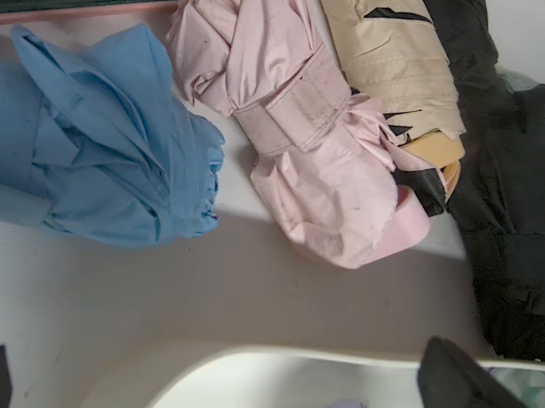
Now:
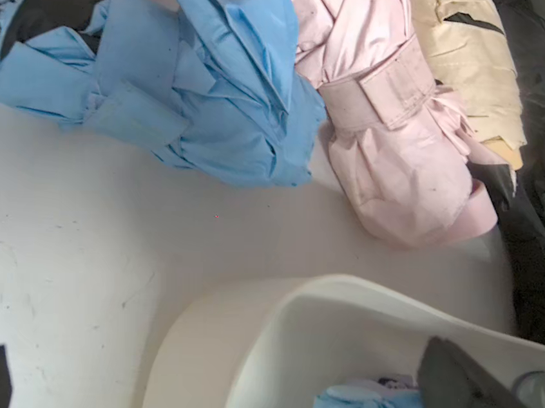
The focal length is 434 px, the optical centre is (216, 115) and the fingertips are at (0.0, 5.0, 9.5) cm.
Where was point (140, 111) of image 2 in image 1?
out of view
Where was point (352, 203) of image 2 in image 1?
[282, 230]
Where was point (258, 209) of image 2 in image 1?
[175, 258]
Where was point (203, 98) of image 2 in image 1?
[67, 170]
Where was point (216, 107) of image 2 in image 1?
[84, 177]
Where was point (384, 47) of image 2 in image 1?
[286, 67]
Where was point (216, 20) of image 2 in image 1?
[66, 85]
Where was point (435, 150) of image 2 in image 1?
[354, 166]
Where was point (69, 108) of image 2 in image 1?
out of view
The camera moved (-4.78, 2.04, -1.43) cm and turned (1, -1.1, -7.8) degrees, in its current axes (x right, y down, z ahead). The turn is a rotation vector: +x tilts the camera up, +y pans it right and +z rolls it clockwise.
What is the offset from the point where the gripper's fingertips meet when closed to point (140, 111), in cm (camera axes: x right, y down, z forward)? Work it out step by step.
Same point in image 1: out of view, so can't triangulate
Depth by eye: about 16.1 cm
Right of the camera = (x - centre x) * depth / focal length = (140 - 216) * 16.1 / 434 = -2.8 cm
Down from the camera = (y - centre y) * depth / focal length = (111 - 115) * 16.1 / 434 = -0.1 cm
From the fingertips = (right, down, depth) - fingertips = (-2.8, -0.1, 16.1) - (0.0, 5.0, 9.5) = (-2.8, -5.1, 6.6) cm
Would the fingertips close on that exact spot? no
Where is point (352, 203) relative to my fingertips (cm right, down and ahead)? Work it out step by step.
Same point in image 1: (282, 230)
Lens distortion: small
Corrected for the turn = (282, 230) rotated by (-1, 1.1, 7.8) degrees = (274, 247)
Shift in x = 274 - 352 = -78 px
Pixels from centre = 274 - 216 = 58 px
Depth = (focal length * move right - pixels from centre * move ahead) / shift = (434 * (-4.78) - 58 * (-1.43)) / (-78) = (-2074.52 - (-82.94)) / (-78) = -1991.58 / (-78) = 25.5 cm
Right of the camera: about 8.0 cm
Down from the camera: about 4.9 cm
From the fingertips = (right, down, depth) - fingertips = (8.0, 4.9, 25.5) - (0.0, 5.0, 9.5) = (8.0, -0.1, 16.0) cm
Would the fingertips close on that exact spot? no
